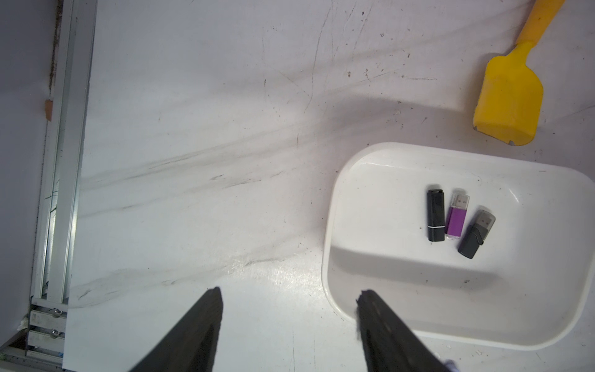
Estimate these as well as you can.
- camera-to-point column 51, row 357 distance: 29.8 cm
- range point column 51, row 357 to point column 535, row 331: 60.1 cm
- real distance point column 185, row 221 to point column 475, row 331: 33.1 cm
- range to point column 185, row 221: 25.9 cm
- point column 535, row 331 depth estimate: 20.6 cm
- point column 55, row 39–point column 368, row 17 distance: 41.4 cm
